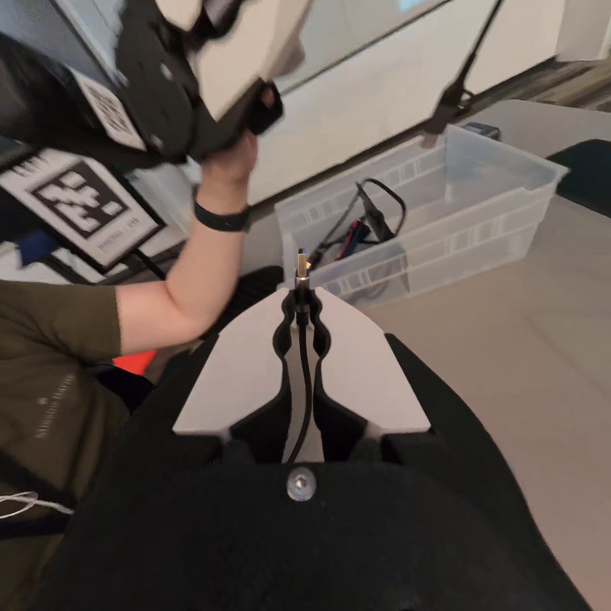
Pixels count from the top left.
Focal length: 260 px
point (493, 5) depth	203.2 centimeters
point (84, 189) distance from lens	67.9 centimeters
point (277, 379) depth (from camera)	7.7 centimeters
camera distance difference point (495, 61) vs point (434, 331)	198.1 centimeters
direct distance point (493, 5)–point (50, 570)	362.4 centimeters
